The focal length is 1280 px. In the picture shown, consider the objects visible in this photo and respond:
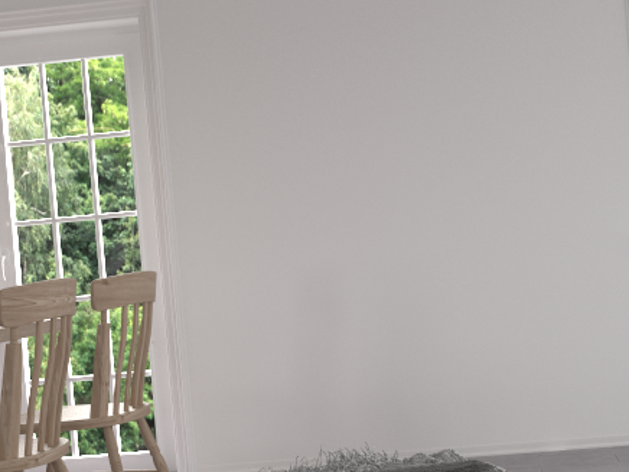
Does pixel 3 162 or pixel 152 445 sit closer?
pixel 152 445

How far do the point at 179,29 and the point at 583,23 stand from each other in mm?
1721

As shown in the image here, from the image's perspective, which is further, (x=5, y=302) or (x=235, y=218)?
(x=235, y=218)

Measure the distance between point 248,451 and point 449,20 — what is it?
2.02 metres

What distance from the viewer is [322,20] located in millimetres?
5467

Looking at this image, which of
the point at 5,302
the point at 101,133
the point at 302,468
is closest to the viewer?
the point at 302,468

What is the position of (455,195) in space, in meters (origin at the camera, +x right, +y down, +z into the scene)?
(0.60, -0.17, 5.38)

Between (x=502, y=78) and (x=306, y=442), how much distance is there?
1754 millimetres

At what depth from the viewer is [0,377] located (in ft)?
19.3

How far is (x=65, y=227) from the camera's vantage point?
585 centimetres

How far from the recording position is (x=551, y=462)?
5.04m

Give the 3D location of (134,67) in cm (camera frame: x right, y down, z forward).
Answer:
(-80, -75, 579)

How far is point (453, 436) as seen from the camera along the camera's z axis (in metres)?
5.38

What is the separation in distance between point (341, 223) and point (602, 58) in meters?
1.30

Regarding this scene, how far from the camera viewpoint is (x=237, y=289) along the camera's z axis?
552 cm

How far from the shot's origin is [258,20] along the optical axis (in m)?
5.50

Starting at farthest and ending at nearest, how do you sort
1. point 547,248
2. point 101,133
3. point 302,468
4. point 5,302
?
point 101,133 > point 547,248 > point 5,302 > point 302,468

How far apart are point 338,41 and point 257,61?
0.36 m

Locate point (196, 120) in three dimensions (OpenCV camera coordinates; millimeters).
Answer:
(-502, -495, 5545)

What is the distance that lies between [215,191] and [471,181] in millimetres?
1095

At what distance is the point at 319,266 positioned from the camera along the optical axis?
17.9 ft

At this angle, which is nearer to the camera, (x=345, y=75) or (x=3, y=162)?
(x=345, y=75)

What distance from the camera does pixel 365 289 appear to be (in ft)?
17.8
